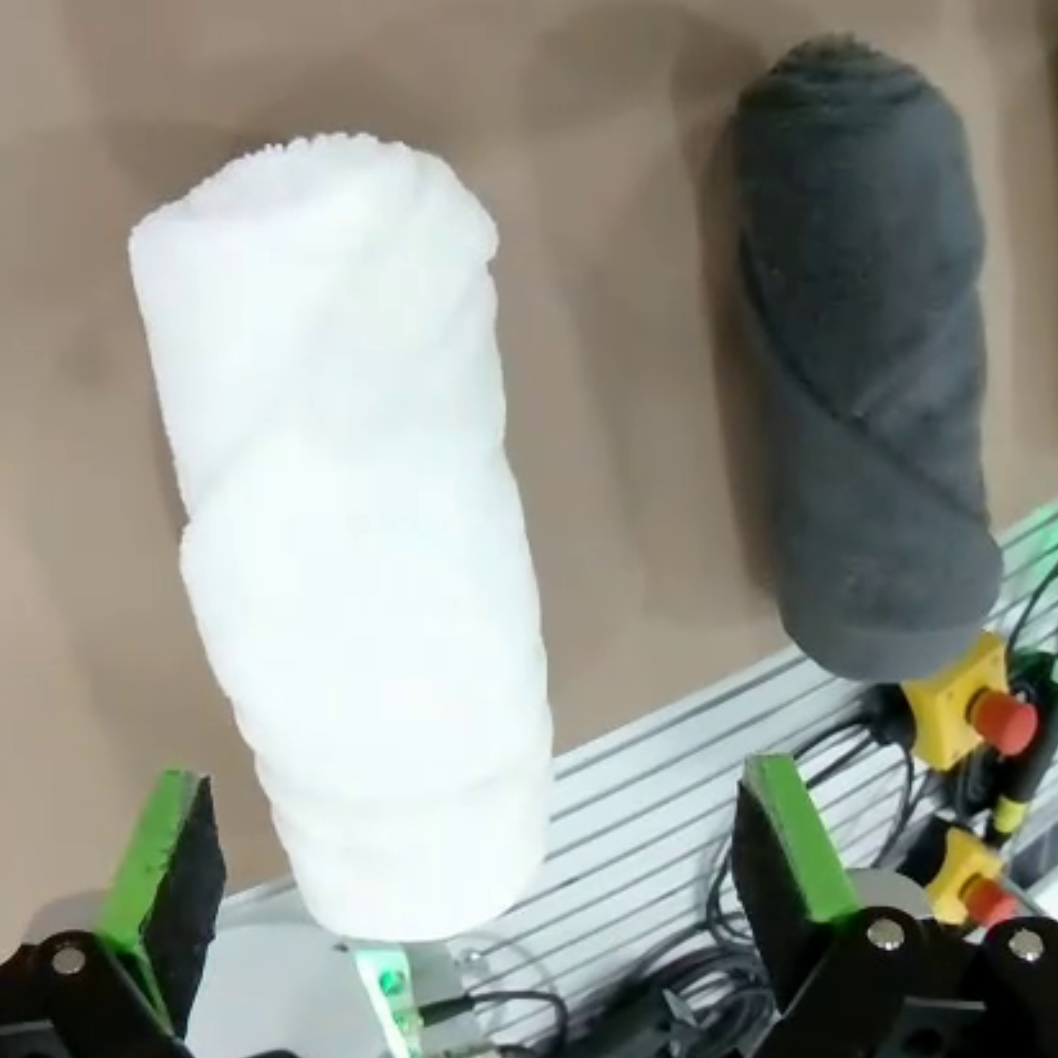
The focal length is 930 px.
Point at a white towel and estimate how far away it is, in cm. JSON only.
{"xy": [350, 517], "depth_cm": 19.2}
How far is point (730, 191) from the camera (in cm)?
28.0
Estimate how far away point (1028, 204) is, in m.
0.328
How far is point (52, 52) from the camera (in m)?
0.201
